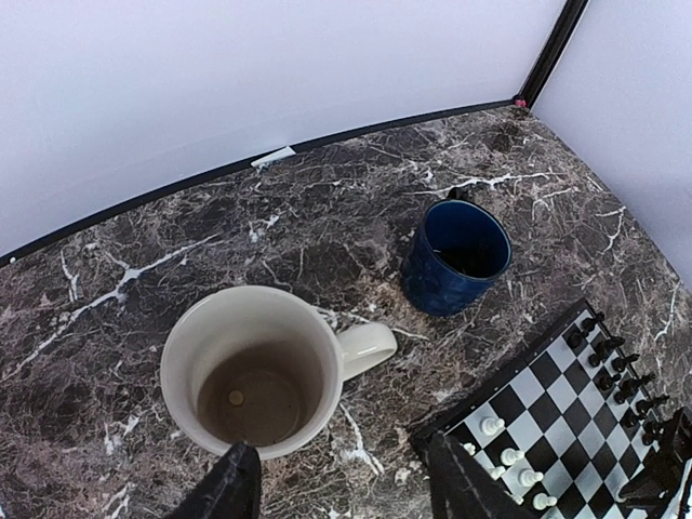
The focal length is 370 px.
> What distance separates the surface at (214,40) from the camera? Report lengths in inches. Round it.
12 in
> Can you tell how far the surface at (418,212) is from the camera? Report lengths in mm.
437 mm
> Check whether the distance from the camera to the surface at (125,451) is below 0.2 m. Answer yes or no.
no
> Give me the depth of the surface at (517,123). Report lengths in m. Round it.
0.60 m
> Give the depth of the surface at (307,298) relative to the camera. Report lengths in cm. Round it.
35 cm
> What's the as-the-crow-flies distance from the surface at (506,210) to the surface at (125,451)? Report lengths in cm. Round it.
51 cm
